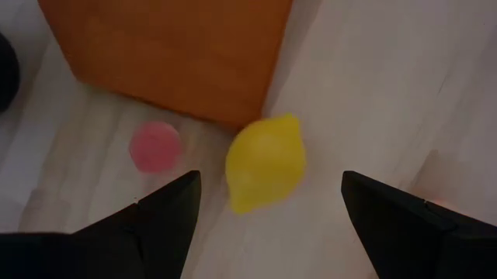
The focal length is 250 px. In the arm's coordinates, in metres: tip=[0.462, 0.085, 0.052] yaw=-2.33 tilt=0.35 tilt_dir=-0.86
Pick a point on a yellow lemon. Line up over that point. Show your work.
Yellow lemon: at (266, 153)
Spot straight below the gripper: (269, 179)
Offset right in the image ≈ -0.001 m
Offset up in the image ≈ 0.013 m
Image right, in the arm's axes = (cos(yaw), sin(yaw)) = (cos(-2.33), sin(-2.33)) = (-0.688, -0.725)
Image up, in the arm's axes = (-sin(yaw), cos(yaw)) = (0.725, -0.688)
Move = offset right × image right + offset up × image up = -0.001 × (-0.688, -0.725) + 0.013 × (0.725, -0.688) = (0.010, -0.008) m
New position = tip + move = (0.462, 0.085) + (0.010, -0.008) = (0.472, 0.077) m
Distance to move = √(0.010² + (-0.008)²) = 0.013 m
Lined up to begin with (within 0.02 m)? 0.013 < 0.02, so yes
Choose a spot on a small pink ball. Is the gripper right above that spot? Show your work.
Small pink ball: at (156, 142)
Spot straight below the gripper: (269, 179)
Offset right in the image ≈ -0.062 m
Offset up in the image ≈ 0.019 m
Image right, in the arm's axes = (cos(yaw), sin(yaw)) = (cos(-2.33), sin(-2.33)) = (-0.688, -0.725)
Image up, in the arm's axes = (-sin(yaw), cos(yaw)) = (0.725, -0.688)
Move = offset right × image right + offset up × image up = -0.062 × (-0.688, -0.725) + 0.019 × (0.725, -0.688) = (0.056, 0.032) m
New position = tip + move = (0.462, 0.085) + (0.056, 0.032) = (0.518, 0.117) m
Distance to move = √(0.056² + 0.032²) = 0.064 m
Lined up (within 0.02 m)? 0.064 ≥ 0.02, so no
